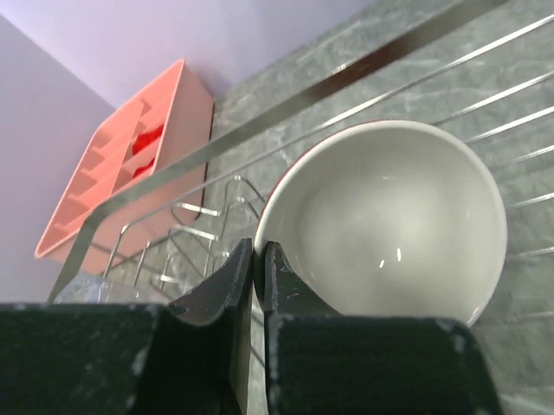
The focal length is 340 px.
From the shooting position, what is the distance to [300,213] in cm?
16.5

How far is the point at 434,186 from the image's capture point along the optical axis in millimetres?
158

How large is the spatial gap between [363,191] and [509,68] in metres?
0.206

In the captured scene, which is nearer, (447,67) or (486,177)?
(486,177)

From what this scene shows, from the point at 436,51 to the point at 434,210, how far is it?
0.245 meters

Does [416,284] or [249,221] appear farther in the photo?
[249,221]

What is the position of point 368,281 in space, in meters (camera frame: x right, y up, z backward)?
(0.048, -0.037, -0.176)

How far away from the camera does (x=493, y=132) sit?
24.6 cm

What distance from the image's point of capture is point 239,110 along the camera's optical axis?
519 mm

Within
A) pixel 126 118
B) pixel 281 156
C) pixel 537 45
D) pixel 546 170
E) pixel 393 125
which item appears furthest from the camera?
pixel 126 118

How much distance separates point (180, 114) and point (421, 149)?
38.3cm

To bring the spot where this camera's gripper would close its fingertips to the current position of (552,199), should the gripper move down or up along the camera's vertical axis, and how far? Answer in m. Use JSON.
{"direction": "up", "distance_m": 0.024}

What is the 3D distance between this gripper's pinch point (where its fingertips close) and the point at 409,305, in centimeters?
8.0

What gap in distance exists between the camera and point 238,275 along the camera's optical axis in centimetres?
10.2

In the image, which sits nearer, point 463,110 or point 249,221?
point 463,110

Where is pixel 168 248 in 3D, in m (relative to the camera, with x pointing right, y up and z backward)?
(-0.134, -0.049, -0.423)

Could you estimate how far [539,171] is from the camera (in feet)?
0.704

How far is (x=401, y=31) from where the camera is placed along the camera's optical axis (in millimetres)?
384

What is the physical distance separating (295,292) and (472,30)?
35.0 centimetres

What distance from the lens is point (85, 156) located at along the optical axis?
0.580 meters

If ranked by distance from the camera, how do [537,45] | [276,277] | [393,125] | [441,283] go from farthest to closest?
[537,45]
[441,283]
[393,125]
[276,277]

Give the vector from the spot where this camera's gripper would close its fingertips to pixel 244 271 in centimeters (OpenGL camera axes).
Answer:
(-0.4, -0.2, 4.3)

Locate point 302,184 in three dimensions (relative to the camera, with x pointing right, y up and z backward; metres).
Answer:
(0.012, 0.011, -0.146)

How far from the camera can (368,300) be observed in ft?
0.565

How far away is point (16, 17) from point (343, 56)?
1.780 feet

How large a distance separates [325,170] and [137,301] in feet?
0.575

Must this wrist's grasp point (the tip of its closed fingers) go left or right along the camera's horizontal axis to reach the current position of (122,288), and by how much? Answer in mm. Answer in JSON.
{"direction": "left", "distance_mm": 104}
